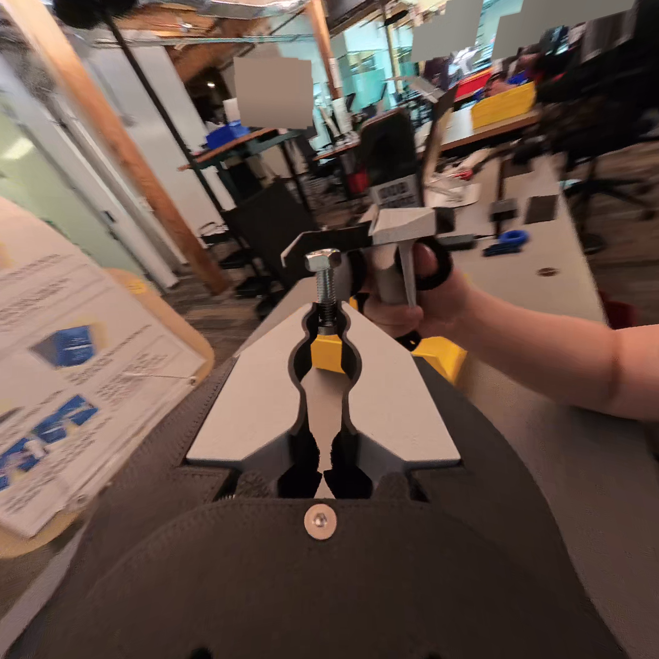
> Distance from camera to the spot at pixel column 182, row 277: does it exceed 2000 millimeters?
yes
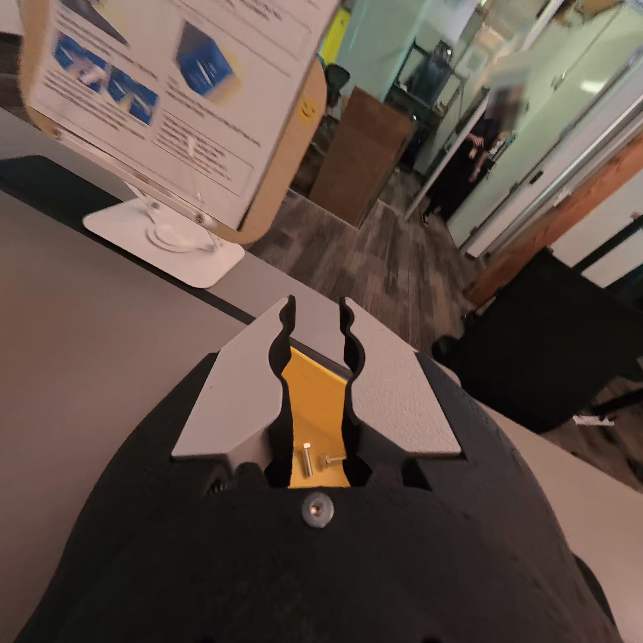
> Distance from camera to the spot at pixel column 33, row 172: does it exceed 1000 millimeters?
no
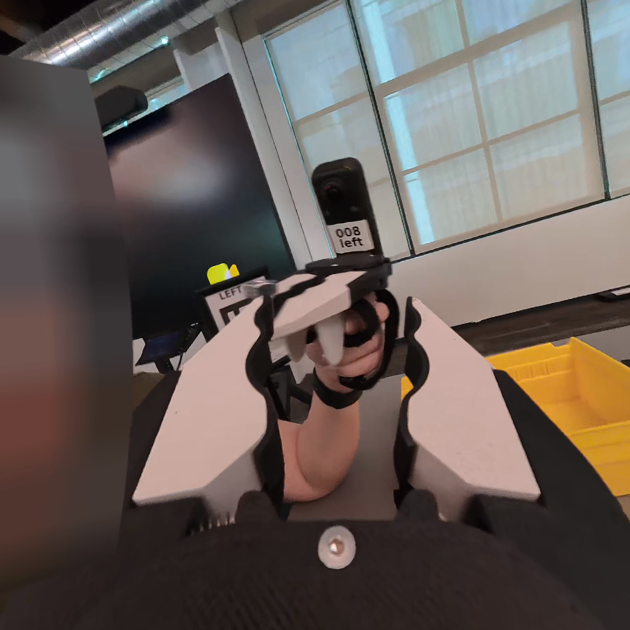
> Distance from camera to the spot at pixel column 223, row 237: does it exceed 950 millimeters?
yes
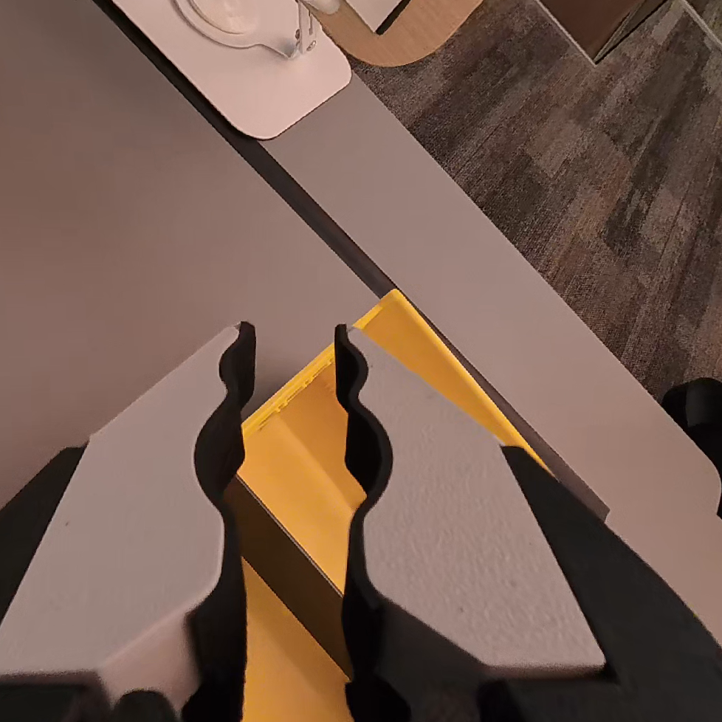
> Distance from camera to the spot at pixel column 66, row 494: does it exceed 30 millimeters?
yes
